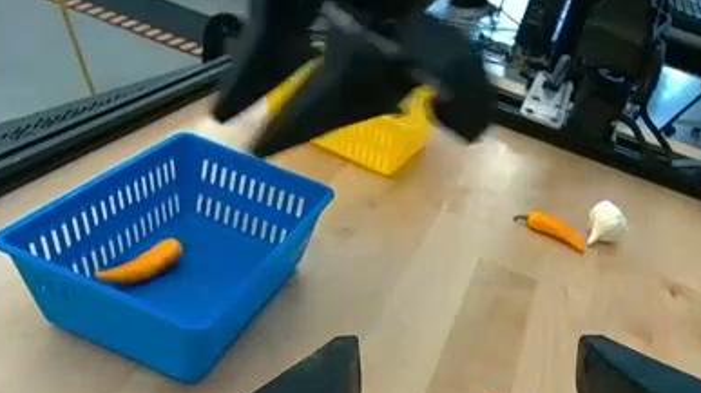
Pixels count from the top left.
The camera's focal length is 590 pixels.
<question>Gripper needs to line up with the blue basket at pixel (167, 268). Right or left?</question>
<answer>Left.</answer>
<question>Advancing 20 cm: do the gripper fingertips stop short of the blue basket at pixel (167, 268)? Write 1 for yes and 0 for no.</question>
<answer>1</answer>
